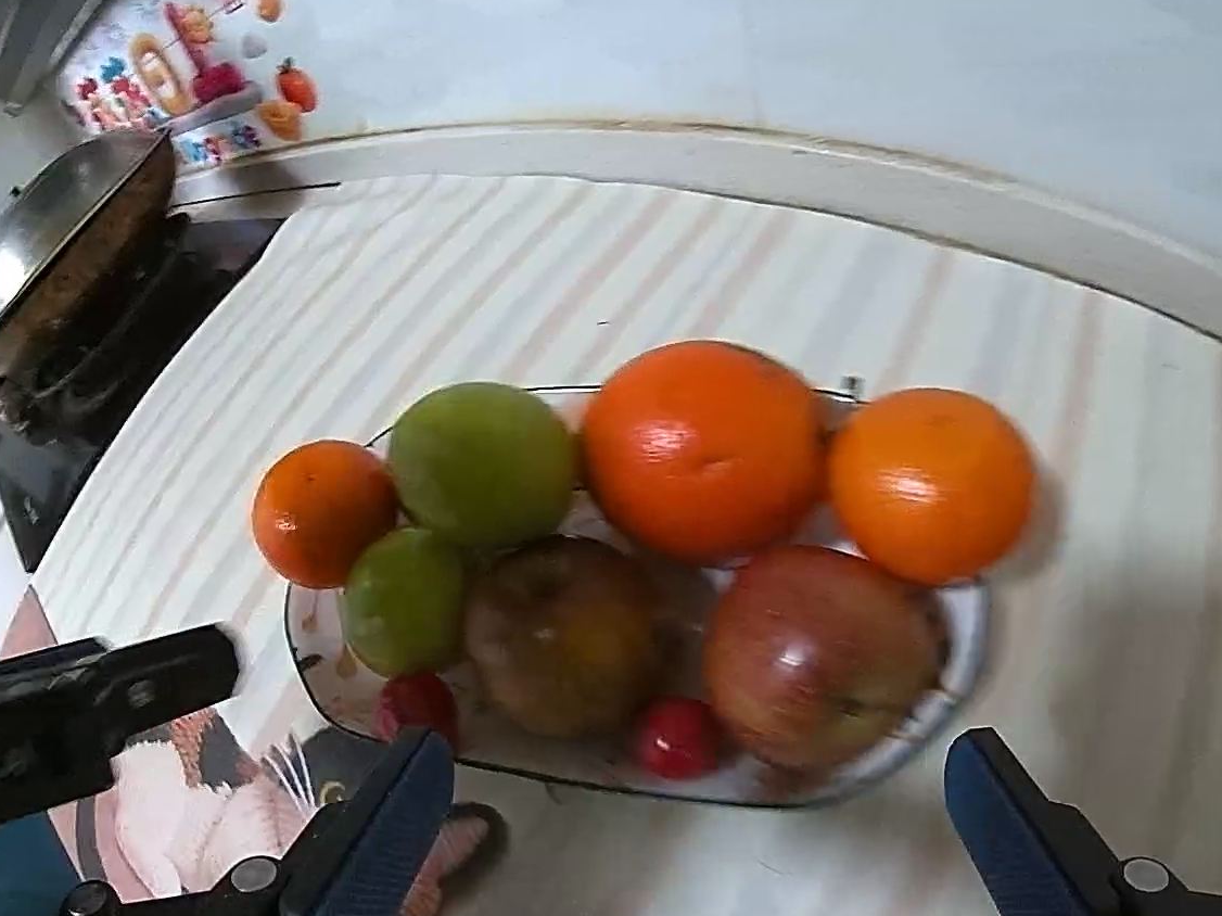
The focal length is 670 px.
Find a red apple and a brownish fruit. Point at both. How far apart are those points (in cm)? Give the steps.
Red apple: pixel (822, 653), depth ≈ 16.9 cm
Brownish fruit: pixel (563, 637), depth ≈ 18.8 cm
Offset across the image ≈ 7.0 cm
Depth offset = 18.8 − 16.9 = 1.9 cm
Total distance = √(offset across the image² + depth offset²) = √(7.0² + 1.9²) = 7.3 cm
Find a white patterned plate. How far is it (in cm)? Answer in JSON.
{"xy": [963, 661], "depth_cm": 20.0}
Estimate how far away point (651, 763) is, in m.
0.195
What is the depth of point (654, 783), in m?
0.202
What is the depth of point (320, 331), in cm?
39.0
